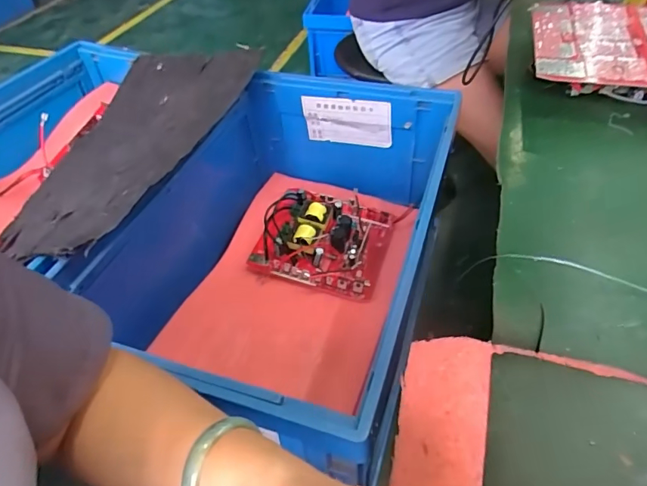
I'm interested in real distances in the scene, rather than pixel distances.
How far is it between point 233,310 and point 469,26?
0.85 metres

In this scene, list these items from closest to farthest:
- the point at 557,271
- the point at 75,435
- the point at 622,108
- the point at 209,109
the point at 75,435, the point at 557,271, the point at 622,108, the point at 209,109

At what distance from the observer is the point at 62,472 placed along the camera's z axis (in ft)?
0.91

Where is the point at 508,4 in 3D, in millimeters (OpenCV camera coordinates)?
(284, -367, 707)

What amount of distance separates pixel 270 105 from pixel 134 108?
0.22 meters

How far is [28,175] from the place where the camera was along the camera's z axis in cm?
72.6

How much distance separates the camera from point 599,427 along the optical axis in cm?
22.8

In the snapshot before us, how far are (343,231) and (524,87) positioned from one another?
314 millimetres

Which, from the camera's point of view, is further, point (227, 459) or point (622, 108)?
point (622, 108)

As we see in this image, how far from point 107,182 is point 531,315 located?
0.52m

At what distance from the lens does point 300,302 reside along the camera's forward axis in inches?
26.26

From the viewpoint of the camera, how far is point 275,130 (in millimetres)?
807

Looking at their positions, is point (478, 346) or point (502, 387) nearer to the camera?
point (502, 387)

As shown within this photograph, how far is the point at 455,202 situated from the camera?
1.55 m

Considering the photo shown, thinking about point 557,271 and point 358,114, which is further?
point 358,114

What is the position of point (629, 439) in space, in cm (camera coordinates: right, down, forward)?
(14.8, 9.5, 22.2)

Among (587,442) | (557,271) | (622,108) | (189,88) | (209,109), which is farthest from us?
(189,88)

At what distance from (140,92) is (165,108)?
9.4 cm

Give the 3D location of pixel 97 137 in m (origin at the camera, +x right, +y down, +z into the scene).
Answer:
(-0.353, -0.165, 0.719)

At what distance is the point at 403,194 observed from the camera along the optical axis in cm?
80.3

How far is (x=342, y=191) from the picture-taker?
801 mm

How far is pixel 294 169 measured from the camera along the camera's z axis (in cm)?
85.2

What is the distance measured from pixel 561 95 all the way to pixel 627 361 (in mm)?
310
